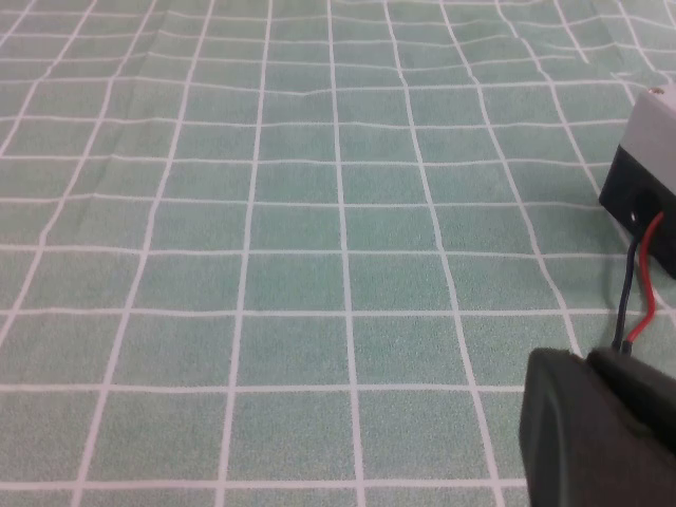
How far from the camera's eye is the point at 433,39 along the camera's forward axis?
49.0cm

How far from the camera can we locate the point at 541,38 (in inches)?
19.46

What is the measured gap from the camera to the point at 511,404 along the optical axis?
0.828ft

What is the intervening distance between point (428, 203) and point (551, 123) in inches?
4.59

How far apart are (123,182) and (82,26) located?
0.211m

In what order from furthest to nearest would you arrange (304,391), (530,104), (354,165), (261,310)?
1. (530,104)
2. (354,165)
3. (261,310)
4. (304,391)

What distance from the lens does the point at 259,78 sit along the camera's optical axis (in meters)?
0.440

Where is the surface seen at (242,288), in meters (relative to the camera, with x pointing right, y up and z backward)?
(-0.041, -0.013, -0.296)

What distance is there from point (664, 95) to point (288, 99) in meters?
0.221

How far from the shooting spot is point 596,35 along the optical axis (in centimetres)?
49.8

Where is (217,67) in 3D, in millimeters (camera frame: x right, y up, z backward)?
(-80, 137, -451)

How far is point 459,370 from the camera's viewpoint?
0.866 feet

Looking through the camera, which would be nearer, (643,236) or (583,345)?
(583,345)

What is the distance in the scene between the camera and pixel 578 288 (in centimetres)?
29.9

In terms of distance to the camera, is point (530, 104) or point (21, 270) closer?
point (21, 270)

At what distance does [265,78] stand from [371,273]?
0.655 feet

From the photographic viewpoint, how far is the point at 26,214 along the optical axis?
0.332m

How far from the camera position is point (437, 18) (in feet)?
1.702

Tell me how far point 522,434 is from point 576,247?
222mm

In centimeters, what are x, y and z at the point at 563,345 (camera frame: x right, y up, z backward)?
(9.9, -3.6, -27.4)

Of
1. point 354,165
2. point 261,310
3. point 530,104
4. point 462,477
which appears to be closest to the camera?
point 462,477

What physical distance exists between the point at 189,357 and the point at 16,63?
0.994 feet

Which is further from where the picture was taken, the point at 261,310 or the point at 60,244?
the point at 60,244
